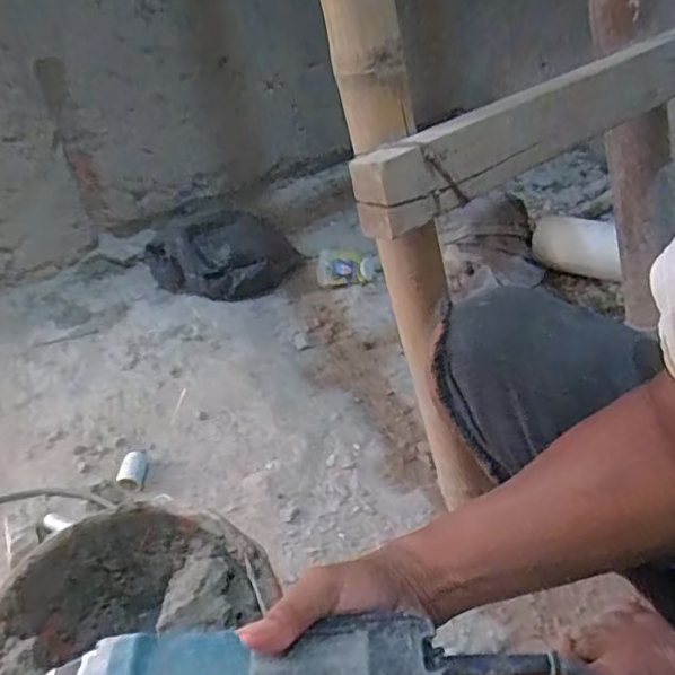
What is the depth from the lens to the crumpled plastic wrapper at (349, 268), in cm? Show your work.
Edge pixels: (316, 273), (381, 265)
True size across the view ≈ 11.0 cm
Size in the image = sqrt((381 - 316)^2 + (273 - 265)^2) = 65 px
Focal length ≈ 650 px
Depth = focal length * true size / size in the image = 650 * 11.0 / 65 = 110.0 cm
